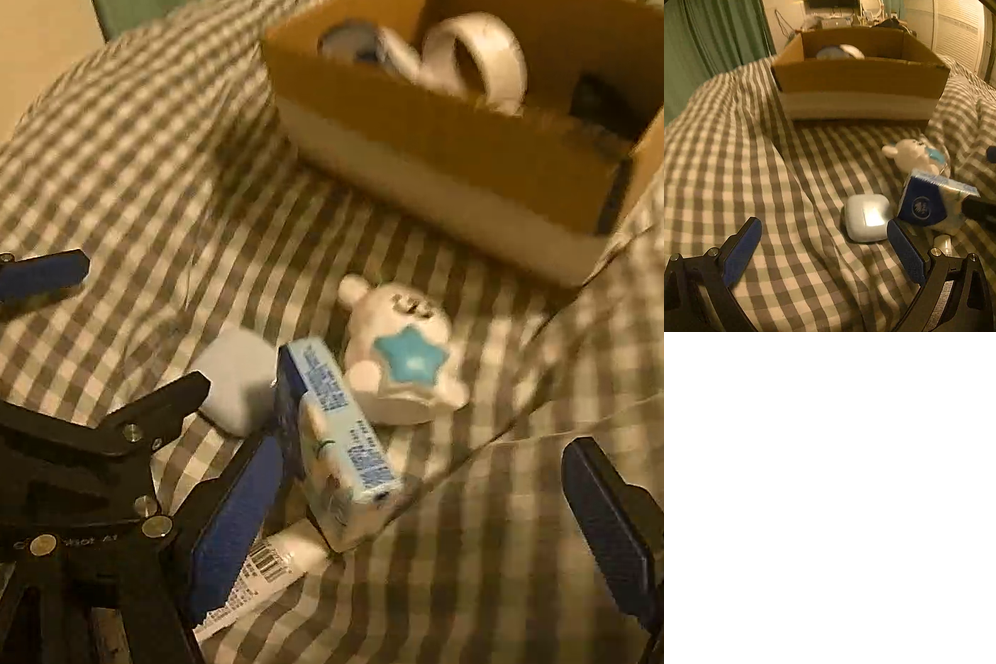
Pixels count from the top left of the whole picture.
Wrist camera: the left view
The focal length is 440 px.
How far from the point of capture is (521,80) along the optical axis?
21.2 centimetres

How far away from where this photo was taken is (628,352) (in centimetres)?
14.7

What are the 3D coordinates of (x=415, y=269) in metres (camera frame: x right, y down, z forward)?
(0.044, -0.034, 0.231)

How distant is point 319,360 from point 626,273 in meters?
0.163

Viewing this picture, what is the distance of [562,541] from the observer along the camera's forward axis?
101mm

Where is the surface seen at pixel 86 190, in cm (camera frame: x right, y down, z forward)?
(-15.6, -8.3, 23.1)

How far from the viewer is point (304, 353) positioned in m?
0.167

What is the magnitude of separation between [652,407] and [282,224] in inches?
8.89

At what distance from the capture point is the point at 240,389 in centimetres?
20.5

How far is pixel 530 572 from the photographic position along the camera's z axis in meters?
0.101

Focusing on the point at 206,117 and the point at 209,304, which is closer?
the point at 209,304

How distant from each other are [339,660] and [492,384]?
0.435ft

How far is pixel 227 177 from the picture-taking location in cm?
28.2

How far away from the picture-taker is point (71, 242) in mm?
220

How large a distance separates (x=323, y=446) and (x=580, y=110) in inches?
10.25

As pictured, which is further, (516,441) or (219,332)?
(219,332)

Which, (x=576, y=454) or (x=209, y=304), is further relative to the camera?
(x=209, y=304)
